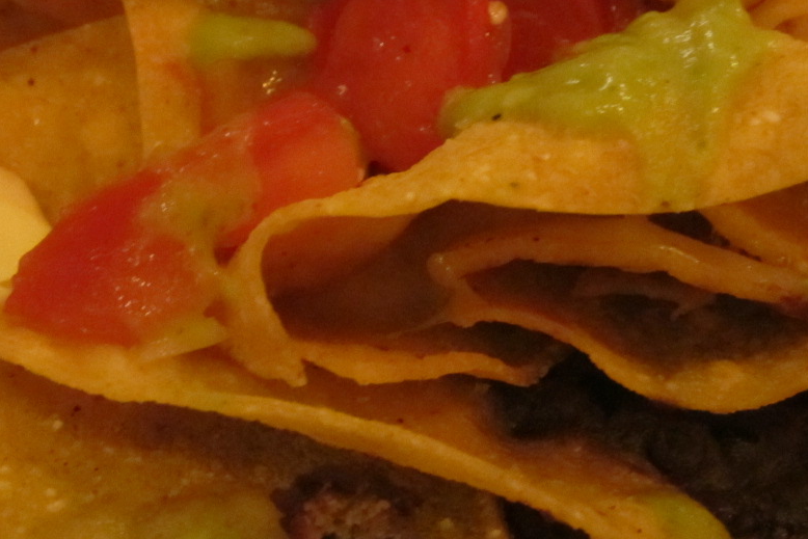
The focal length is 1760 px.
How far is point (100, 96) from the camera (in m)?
0.188
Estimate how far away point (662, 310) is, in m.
0.171
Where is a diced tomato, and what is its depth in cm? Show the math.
Location: (178, 225)
Opposite edges: (22, 322), (344, 119)
Apparent size = sqrt((344 - 22)^2 + (322 - 119)^2) = 381 px
Actual size: about 3.5 cm
Distance from the camera = focal length * actual size / apparent size = 1760 * 3.5 / 381 = 16.2 cm
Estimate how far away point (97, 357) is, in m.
0.153
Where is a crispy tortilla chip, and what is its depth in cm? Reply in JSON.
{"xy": [432, 450], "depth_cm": 15.3}
